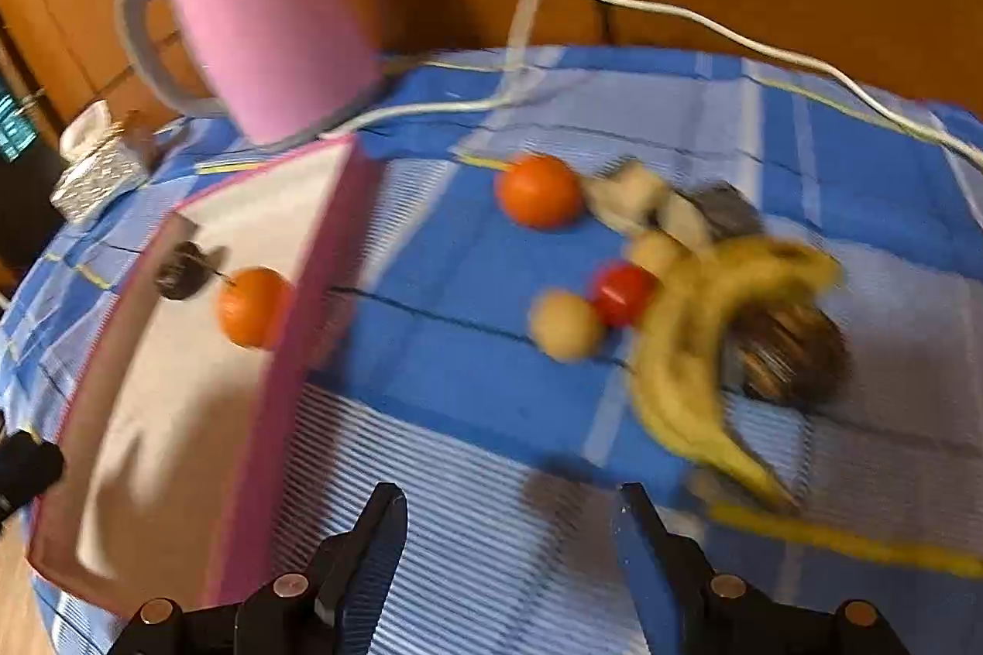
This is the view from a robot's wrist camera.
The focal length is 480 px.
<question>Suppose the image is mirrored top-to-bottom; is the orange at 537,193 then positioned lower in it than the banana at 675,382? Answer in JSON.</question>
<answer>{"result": "yes"}</answer>
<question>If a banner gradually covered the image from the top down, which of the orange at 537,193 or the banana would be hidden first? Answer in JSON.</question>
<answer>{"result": "the orange"}</answer>
